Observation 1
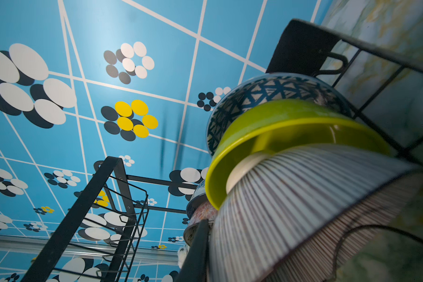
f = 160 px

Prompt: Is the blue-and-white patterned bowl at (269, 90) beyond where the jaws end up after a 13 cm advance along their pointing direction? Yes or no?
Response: No.

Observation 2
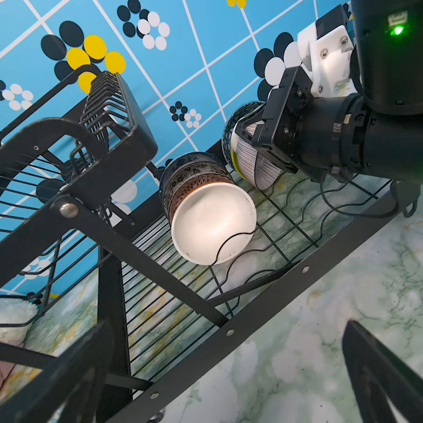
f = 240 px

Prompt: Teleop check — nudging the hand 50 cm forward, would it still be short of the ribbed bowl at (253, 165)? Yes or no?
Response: No.

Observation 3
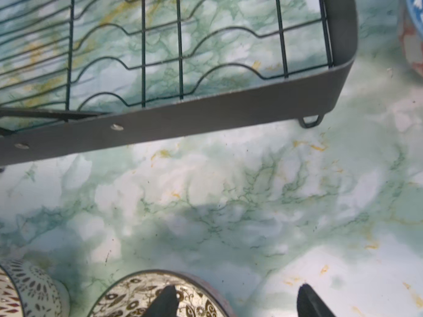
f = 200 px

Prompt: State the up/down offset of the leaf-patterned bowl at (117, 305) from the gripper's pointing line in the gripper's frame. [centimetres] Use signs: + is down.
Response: +5.2

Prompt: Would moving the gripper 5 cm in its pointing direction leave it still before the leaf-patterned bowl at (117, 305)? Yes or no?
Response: No.

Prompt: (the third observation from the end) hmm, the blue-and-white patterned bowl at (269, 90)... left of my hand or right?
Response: right

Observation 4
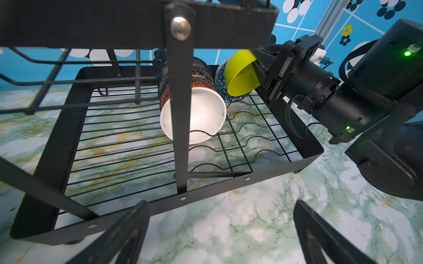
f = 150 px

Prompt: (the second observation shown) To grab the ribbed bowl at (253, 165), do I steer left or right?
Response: right

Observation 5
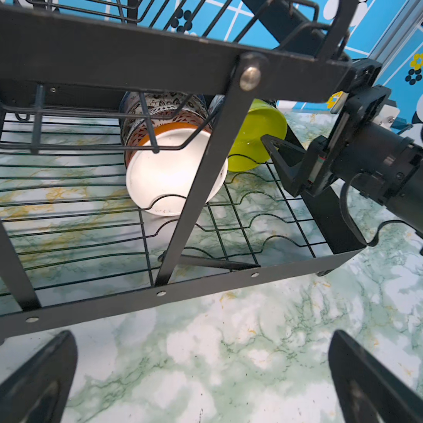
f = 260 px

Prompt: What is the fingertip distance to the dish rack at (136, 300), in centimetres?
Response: 14.4

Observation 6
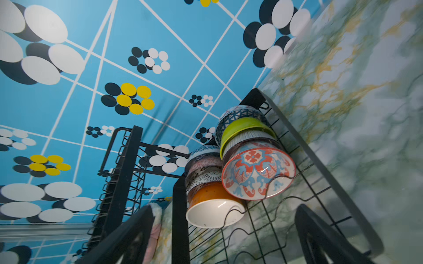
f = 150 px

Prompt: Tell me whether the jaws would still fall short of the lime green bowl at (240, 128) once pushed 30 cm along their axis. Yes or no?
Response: No.

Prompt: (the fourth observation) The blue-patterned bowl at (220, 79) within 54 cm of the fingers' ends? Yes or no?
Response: Yes.

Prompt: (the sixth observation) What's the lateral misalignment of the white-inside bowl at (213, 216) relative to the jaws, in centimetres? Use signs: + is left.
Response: +1.7

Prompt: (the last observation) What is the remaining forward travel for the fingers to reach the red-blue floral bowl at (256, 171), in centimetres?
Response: 16.6

